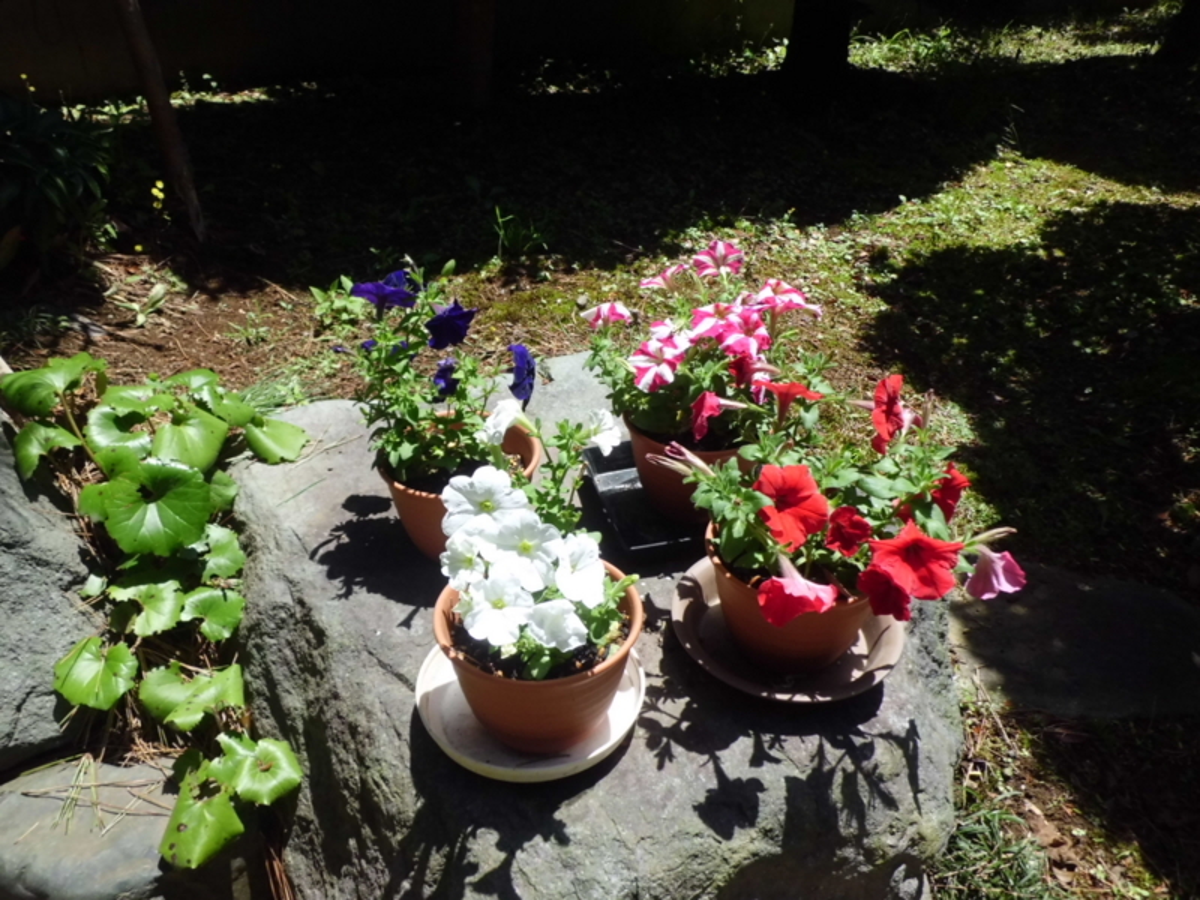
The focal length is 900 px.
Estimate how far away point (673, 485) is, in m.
0.944
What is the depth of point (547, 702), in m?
0.672
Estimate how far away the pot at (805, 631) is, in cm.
79.8
